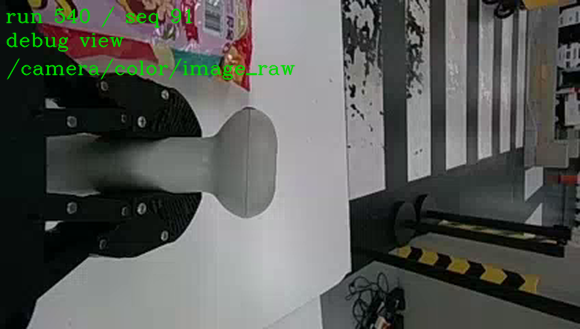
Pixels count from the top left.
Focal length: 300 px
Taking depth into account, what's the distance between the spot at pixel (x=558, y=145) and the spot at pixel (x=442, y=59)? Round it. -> 4.1 meters
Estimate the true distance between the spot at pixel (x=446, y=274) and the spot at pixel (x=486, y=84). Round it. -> 3.1 meters
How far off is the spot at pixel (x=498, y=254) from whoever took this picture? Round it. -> 1.9 meters
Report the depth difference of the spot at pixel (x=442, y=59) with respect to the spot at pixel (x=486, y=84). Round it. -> -0.9 meters
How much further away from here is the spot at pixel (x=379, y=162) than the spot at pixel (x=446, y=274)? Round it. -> 0.8 meters
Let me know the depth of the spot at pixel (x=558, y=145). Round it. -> 5.0 meters
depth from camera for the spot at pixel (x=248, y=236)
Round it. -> 0.4 meters
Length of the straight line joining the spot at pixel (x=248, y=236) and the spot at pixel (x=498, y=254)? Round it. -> 2.1 meters
